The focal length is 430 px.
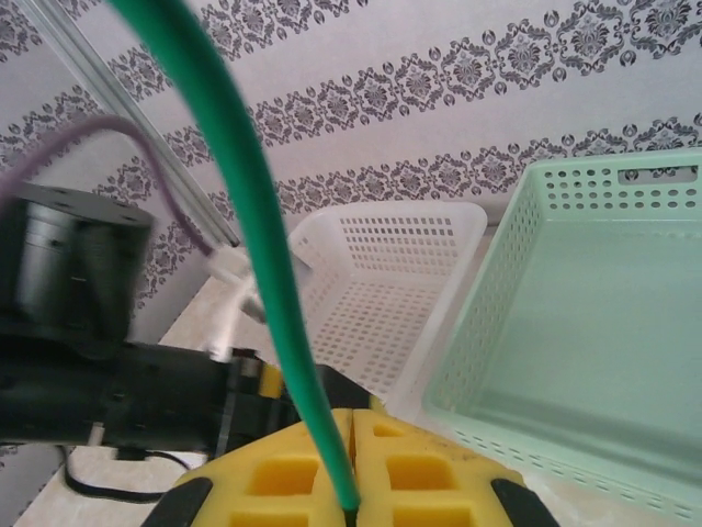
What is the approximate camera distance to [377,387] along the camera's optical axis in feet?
1.54

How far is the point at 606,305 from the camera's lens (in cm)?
42.5

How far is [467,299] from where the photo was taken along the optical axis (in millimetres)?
400

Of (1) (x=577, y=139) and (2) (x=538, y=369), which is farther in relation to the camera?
(1) (x=577, y=139)

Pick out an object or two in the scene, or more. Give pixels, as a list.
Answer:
- thin green cable [255, 209]

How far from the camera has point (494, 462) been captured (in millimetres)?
69

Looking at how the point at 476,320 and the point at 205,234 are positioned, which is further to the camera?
the point at 205,234

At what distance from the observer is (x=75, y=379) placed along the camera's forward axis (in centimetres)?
20.0

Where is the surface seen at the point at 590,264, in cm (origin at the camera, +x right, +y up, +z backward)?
(26.1, 0.4, -46.7)

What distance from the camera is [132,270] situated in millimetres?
203

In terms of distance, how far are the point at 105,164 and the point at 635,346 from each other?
31.11 inches

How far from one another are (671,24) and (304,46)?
1.246 feet

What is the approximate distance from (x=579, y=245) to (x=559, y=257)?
0.03 metres

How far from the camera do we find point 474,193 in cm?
58.9

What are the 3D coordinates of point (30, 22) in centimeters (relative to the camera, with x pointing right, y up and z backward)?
(-47.6, 36.4, -63.4)

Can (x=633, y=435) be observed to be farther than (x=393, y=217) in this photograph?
No

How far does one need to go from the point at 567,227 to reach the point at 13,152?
0.77 m

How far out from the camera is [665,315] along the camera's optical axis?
39.2cm
